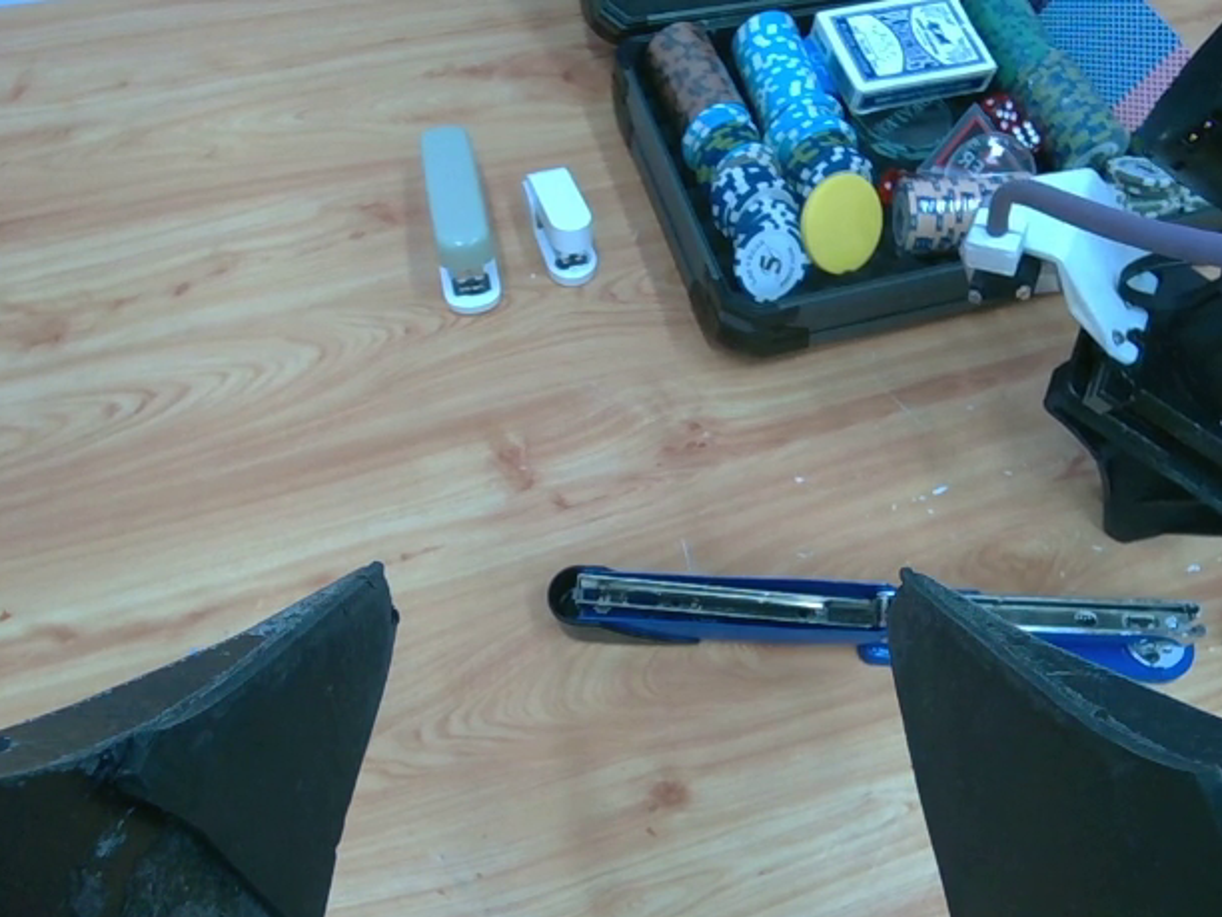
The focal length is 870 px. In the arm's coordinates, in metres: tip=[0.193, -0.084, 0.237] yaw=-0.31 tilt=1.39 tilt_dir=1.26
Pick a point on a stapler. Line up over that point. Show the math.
Stapler: pixel (560, 208)
Where the gripper would land: (623, 801)
Gap right in the picture ≈ -0.039 m
Gap up in the picture ≈ 0.283 m
Picture right, in the arm's axes = (cos(yaw), sin(yaw)) = (cos(-0.31), sin(-0.31)) = (0.952, -0.305)
Picture up, in the arm's axes = (-sin(yaw), cos(yaw)) = (0.305, 0.952)
Move = gap right · picture right + gap up · picture up = -0.039 · (0.952, -0.305) + 0.283 · (0.305, 0.952) = (0.049, 0.281) m
Target = tip + move = (0.193, -0.084) + (0.049, 0.281) = (0.242, 0.197) m
Distance to move = √(0.049² + 0.281²) = 0.285 m
Lined up before the move (within 0.02 m)? 0.285 ≥ 0.02, so no
